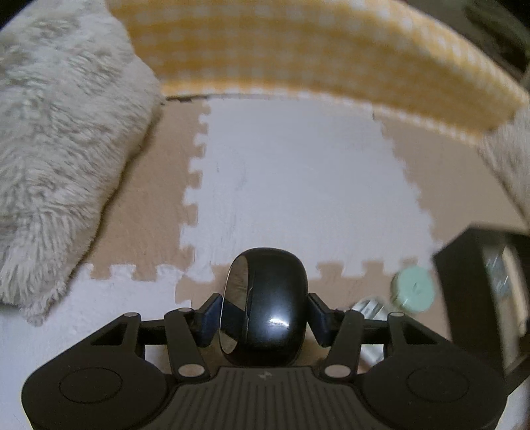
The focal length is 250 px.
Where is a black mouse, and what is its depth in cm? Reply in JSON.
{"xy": [264, 317], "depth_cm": 12.7}
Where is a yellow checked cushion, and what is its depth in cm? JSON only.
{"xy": [378, 51], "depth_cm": 25.1}
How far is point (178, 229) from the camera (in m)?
0.22
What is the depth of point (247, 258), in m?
0.14
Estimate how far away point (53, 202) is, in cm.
14.1
